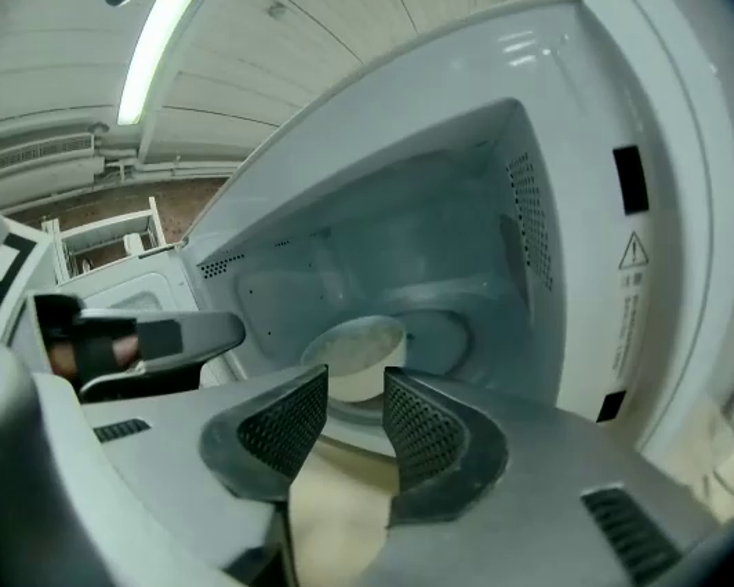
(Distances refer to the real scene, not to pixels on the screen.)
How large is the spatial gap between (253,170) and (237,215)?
3.5cm

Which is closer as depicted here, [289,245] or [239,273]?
[239,273]

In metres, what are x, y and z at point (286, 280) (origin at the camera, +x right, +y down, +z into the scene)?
(-0.124, -0.019, 0.307)

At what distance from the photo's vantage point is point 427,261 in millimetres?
350

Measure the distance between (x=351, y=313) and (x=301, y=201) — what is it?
0.313 meters

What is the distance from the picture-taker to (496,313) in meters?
0.243

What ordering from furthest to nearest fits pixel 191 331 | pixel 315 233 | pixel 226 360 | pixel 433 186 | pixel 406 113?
pixel 315 233 > pixel 433 186 > pixel 226 360 > pixel 191 331 > pixel 406 113

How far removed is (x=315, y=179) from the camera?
0.083 metres

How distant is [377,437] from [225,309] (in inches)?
7.94

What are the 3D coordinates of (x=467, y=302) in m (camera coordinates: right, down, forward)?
(0.148, 0.015, 0.298)

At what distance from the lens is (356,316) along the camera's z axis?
0.384m

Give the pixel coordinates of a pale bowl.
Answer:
[356,349]

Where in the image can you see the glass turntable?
(442, 335)

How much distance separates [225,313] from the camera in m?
0.123

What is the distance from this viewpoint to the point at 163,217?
1.799 m

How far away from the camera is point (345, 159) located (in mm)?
74

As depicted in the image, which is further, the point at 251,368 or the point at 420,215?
the point at 420,215

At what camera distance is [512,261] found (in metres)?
0.183

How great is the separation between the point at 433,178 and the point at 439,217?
0.228 feet
